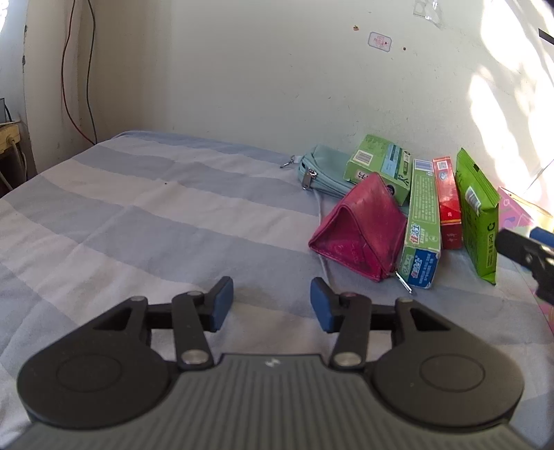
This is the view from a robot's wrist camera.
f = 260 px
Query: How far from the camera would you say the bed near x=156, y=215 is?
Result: roughly 0.217 m
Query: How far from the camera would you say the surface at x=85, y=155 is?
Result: roughly 0.304 m
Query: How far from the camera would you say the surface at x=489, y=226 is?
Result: roughly 0.168 m
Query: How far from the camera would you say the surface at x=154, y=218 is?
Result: roughly 0.213 m
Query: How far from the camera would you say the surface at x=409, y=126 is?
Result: roughly 0.341 m
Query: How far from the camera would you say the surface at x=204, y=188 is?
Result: roughly 0.269 m
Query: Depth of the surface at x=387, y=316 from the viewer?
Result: roughly 0.090 m
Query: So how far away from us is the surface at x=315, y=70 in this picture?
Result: roughly 0.326 m
